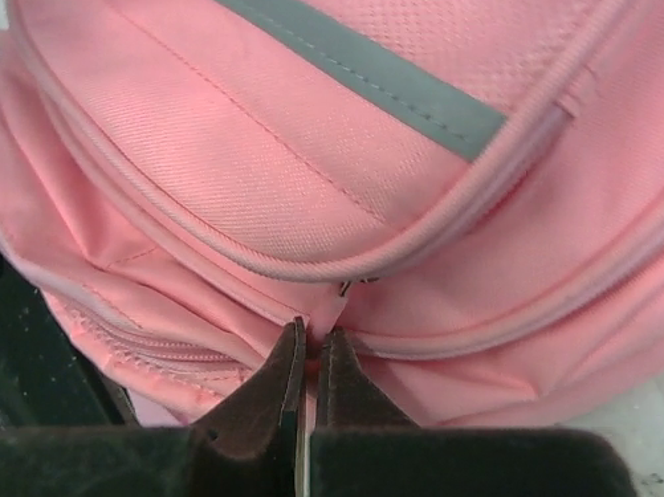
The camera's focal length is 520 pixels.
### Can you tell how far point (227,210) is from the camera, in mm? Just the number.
130

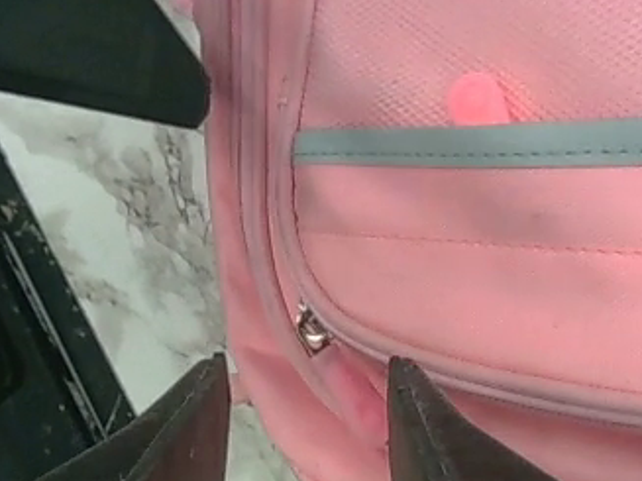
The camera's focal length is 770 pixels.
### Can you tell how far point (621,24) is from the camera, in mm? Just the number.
173

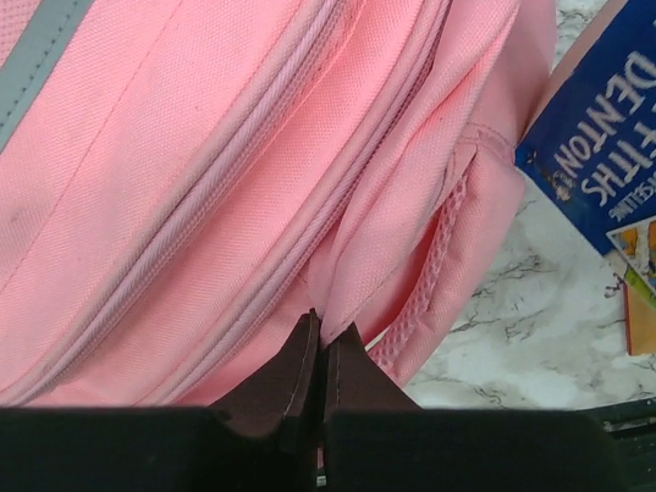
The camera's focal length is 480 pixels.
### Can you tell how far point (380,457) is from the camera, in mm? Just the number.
30

